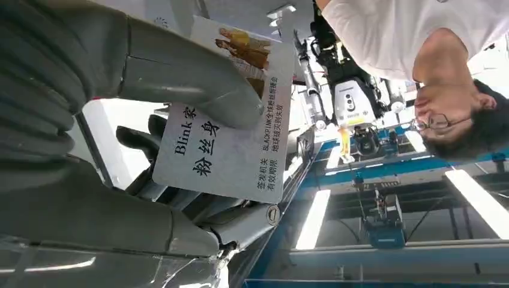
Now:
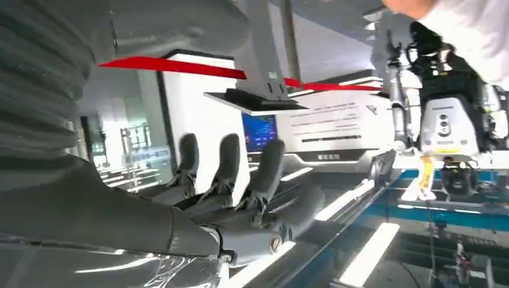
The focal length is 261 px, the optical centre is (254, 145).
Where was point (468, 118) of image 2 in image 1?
[364, 94]
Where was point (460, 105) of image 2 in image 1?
[357, 85]
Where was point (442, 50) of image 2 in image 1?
[337, 43]
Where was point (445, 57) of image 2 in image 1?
[340, 49]
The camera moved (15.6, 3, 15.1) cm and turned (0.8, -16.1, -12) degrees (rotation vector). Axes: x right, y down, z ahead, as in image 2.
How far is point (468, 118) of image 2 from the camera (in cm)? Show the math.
In image 1: (364, 94)
Lens distortion: small
With the camera's turn undone = (364, 94) rotated by (-0.8, 16.1, 12) degrees = (474, 126)
Parallax in y = 126 - 118 = 8 px, too small to triangulate
Estimated depth ≈ 142.2 cm
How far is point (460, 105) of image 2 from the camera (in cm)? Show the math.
In image 1: (357, 85)
Lens distortion: small
With the camera's turn undone = (357, 85) rotated by (-0.8, 16.1, 12) degrees = (467, 114)
Parallax in y = 114 - 105 = 9 px, too small to triangulate
Estimated depth ≈ 143.0 cm
